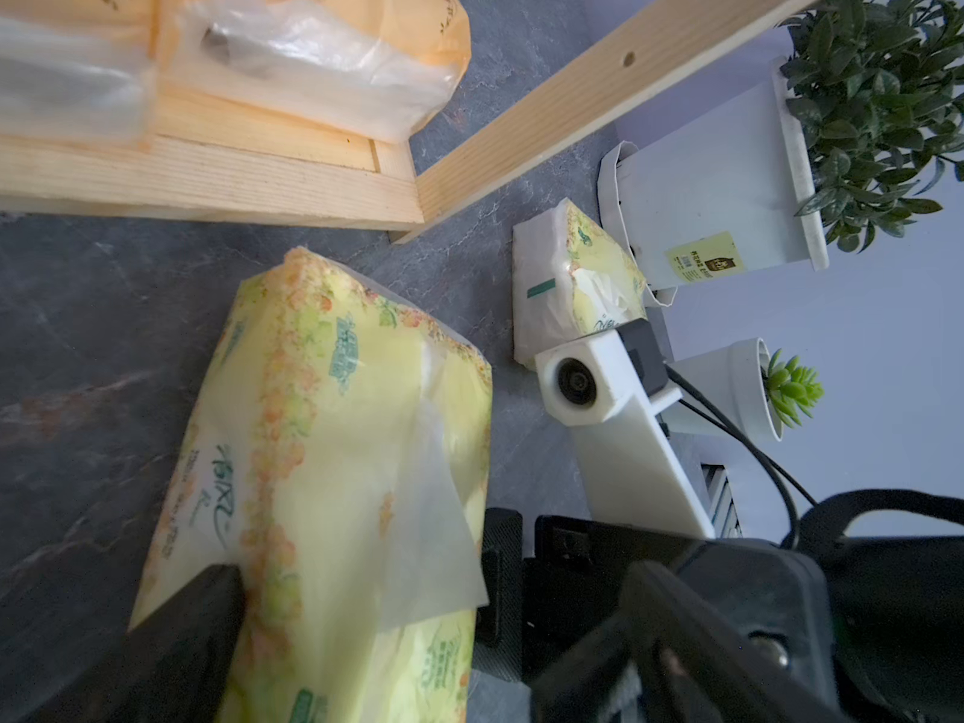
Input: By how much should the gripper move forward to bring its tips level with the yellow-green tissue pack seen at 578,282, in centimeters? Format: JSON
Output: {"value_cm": 16.5}
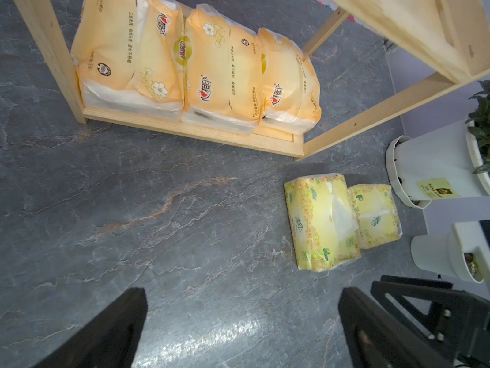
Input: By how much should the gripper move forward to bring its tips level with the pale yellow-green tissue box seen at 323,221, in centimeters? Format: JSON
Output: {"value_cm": 17.4}
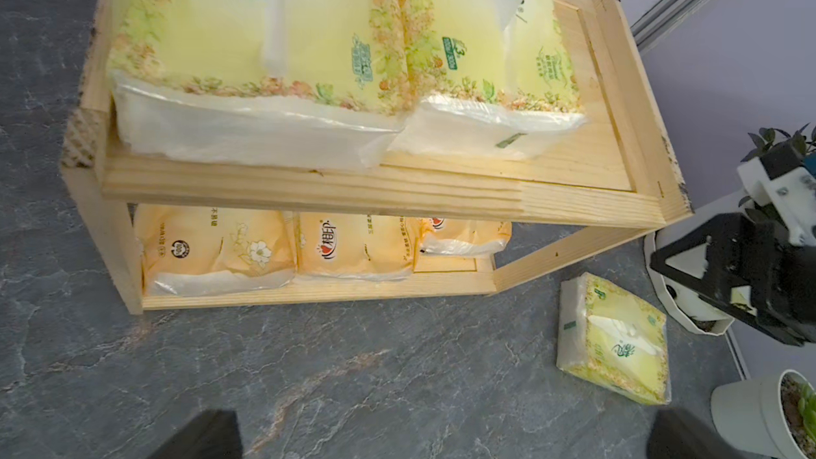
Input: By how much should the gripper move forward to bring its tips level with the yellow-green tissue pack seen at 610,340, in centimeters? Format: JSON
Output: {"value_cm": 27.2}
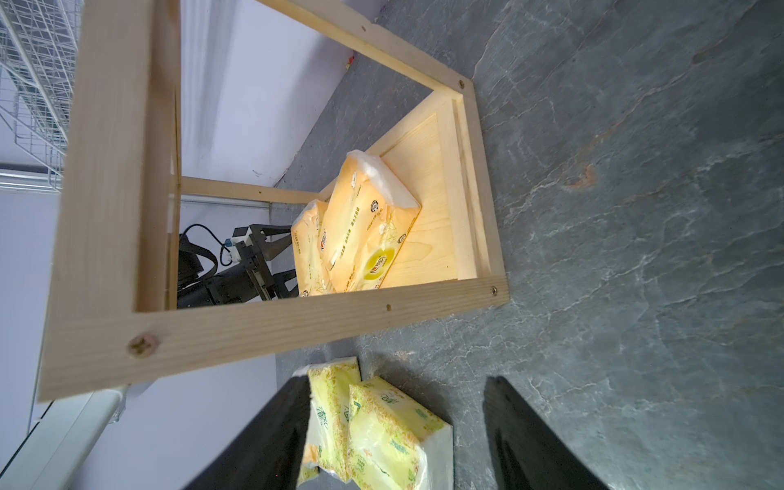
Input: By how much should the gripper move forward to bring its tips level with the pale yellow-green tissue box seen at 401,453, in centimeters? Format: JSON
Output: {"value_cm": 8.0}
